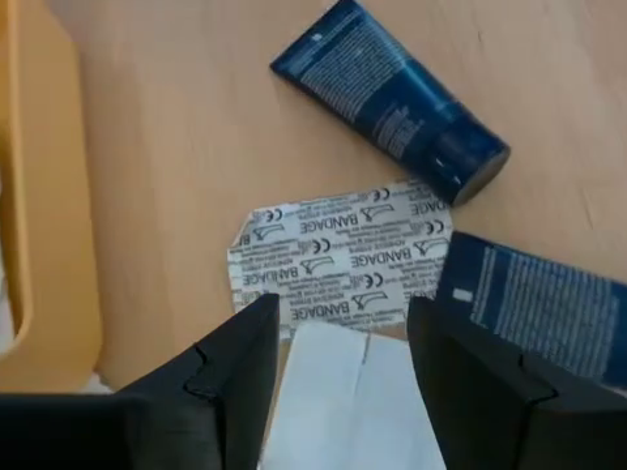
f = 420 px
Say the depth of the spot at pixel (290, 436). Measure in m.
I'd say 0.158 m.
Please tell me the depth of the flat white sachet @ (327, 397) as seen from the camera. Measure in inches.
The camera is 6.2 in from the flat white sachet @ (327, 397).
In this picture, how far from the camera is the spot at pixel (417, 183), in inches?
About 6.6 in.
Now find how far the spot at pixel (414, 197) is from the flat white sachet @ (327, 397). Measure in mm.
Close to 84 mm.
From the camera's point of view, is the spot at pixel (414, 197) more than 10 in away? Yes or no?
no
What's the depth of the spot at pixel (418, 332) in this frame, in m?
The spot at pixel (418, 332) sits about 0.098 m away.
